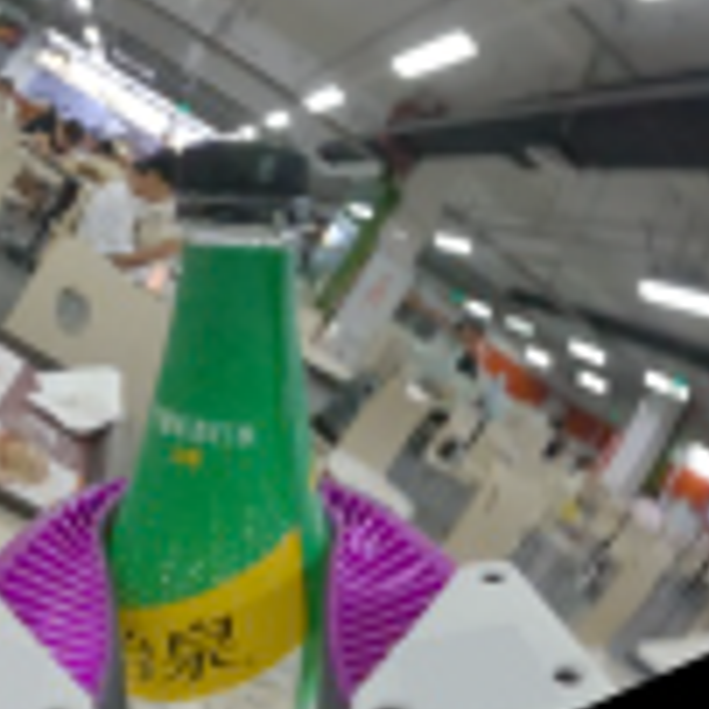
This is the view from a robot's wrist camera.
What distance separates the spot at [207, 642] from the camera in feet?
0.3 ft
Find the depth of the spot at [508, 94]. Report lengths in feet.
17.1 ft
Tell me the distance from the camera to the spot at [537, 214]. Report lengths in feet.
23.1 ft
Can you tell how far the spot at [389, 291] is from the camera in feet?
24.7 ft
